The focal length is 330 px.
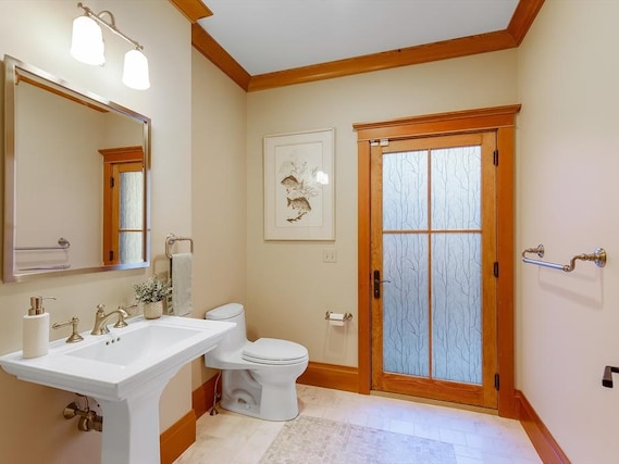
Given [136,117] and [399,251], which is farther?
[399,251]

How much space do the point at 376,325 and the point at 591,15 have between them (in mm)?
2095

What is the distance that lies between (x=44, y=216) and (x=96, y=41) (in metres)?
0.72

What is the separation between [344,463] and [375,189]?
5.90 ft

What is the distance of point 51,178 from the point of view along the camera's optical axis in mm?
1234

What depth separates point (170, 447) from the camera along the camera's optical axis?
5.68 ft

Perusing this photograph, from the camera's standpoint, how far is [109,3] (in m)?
1.44

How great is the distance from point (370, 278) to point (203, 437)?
5.08 ft

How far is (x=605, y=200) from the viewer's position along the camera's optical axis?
49.2 inches

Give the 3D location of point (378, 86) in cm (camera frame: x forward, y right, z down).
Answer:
(255, 53, -113)

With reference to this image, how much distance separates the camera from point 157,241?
5.61 ft

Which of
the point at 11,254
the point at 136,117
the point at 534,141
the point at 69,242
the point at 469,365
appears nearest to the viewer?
the point at 11,254

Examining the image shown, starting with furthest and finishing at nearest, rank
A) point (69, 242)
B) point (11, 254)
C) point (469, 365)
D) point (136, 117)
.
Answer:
point (469, 365) → point (136, 117) → point (69, 242) → point (11, 254)

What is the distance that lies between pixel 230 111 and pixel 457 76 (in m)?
1.73

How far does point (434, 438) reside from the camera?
6.58 ft

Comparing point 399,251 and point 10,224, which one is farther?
point 399,251

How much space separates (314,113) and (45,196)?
2012 mm

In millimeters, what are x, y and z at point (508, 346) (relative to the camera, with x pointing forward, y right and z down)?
(2255, 1348, 775)

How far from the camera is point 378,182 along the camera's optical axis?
2550 mm

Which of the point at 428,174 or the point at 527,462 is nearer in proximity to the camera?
the point at 527,462

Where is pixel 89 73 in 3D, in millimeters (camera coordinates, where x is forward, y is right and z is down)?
(1352, -934, -675)

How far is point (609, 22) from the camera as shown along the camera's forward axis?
48.1 inches

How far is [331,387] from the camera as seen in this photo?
2619 millimetres
